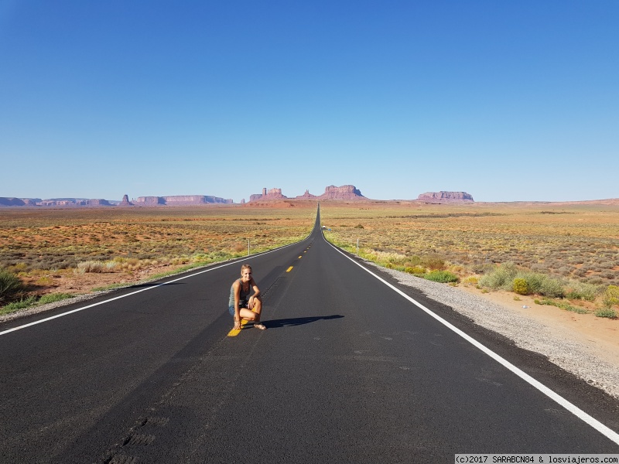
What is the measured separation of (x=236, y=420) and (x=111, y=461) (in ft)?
3.47

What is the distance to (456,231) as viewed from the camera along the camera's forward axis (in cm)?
6669

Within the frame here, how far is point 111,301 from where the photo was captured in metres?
9.38

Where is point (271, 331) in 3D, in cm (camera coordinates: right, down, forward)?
(-68, 179, 674)

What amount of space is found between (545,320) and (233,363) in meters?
7.58

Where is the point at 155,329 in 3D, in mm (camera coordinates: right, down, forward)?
(-2805, 1765, 6805)

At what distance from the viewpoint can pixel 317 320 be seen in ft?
24.9

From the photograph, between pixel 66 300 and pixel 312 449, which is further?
pixel 66 300

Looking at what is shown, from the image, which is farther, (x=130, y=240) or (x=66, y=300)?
(x=130, y=240)

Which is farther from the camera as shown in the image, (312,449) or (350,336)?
(350,336)

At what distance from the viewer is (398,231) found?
67.3 metres

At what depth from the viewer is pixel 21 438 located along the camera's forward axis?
10.4 ft

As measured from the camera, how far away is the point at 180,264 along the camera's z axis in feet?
74.2

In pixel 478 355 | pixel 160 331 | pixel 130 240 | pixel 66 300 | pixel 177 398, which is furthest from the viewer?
pixel 130 240

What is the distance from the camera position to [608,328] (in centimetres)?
831

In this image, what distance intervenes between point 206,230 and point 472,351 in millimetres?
69521

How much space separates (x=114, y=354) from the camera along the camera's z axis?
211 inches

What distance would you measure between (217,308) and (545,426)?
6.80 metres

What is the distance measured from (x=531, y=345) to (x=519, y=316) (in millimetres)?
3044

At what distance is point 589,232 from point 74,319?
72433 millimetres

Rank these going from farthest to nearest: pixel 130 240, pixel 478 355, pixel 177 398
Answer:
pixel 130 240, pixel 478 355, pixel 177 398

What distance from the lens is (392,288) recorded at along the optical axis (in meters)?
12.0

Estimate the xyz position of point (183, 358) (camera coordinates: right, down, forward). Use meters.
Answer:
(-1.75, 1.76, 5.22)
